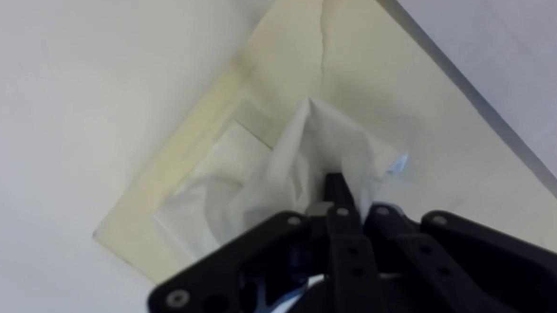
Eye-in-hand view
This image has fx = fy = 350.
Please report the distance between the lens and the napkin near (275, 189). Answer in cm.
About 16.2 centimetres.
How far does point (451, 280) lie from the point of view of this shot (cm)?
About 8.4 centimetres.
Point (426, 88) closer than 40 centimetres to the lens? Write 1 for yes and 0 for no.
1
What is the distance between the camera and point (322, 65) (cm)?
About 16.6 centimetres.
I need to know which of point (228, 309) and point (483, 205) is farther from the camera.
Point (483, 205).
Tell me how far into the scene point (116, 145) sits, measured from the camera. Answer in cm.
About 18.0 centimetres.
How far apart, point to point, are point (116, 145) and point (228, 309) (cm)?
About 12.6 centimetres.
